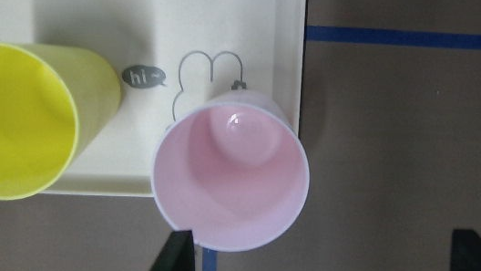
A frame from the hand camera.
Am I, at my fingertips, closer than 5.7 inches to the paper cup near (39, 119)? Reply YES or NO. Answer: NO
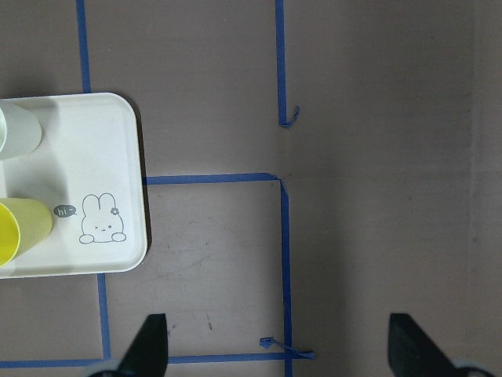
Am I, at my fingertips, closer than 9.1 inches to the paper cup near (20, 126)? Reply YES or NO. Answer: NO
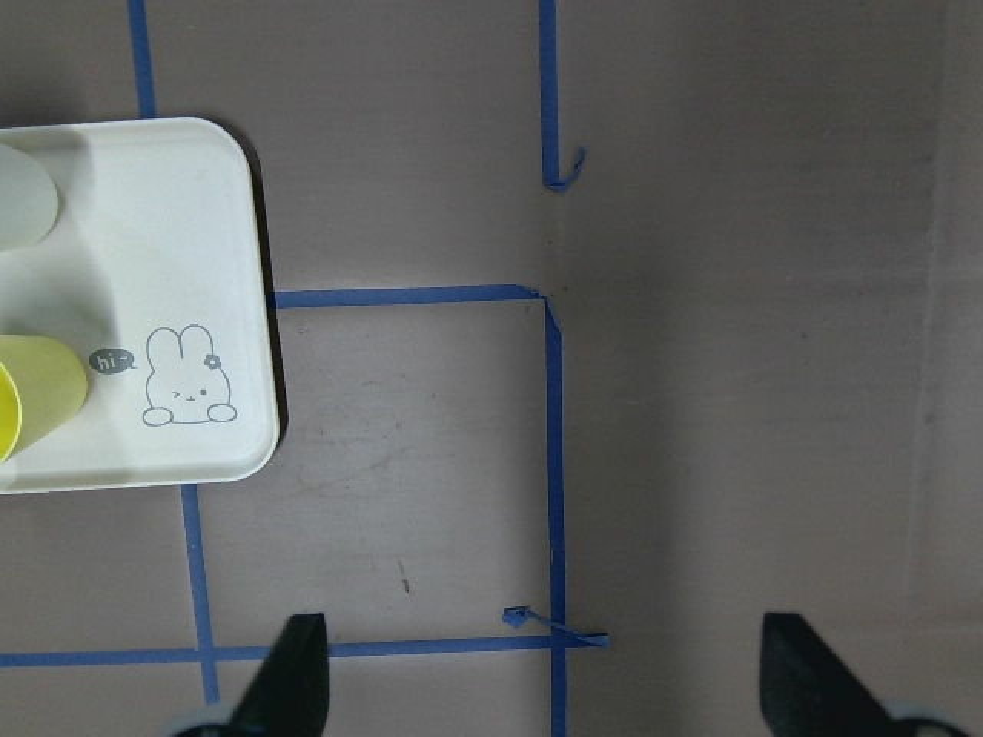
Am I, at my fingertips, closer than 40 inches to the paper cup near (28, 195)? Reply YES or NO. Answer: YES
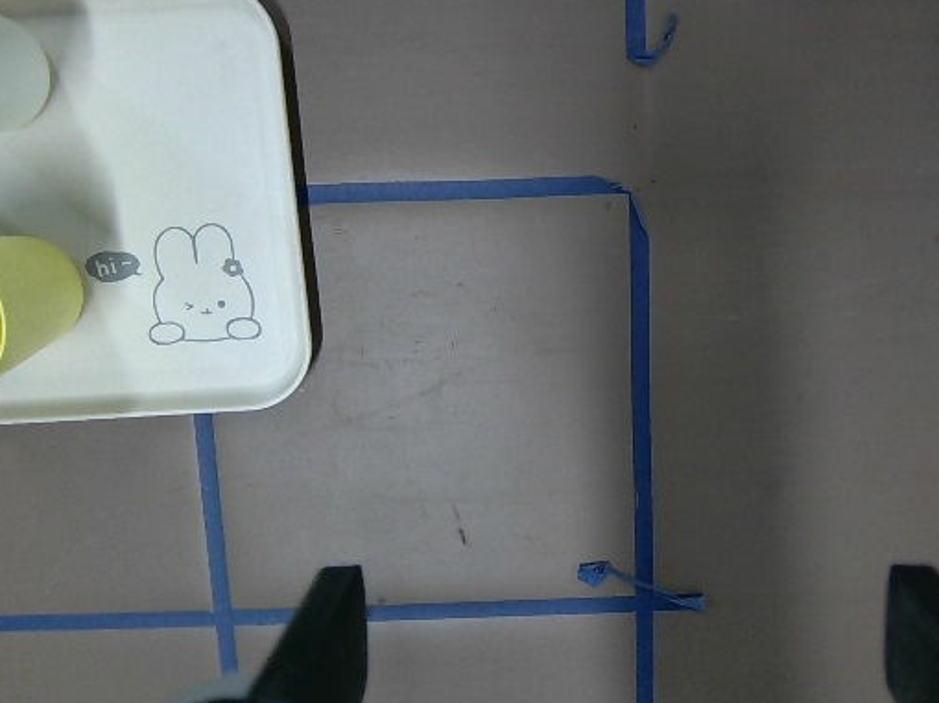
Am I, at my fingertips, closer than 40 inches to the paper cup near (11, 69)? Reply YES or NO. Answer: YES
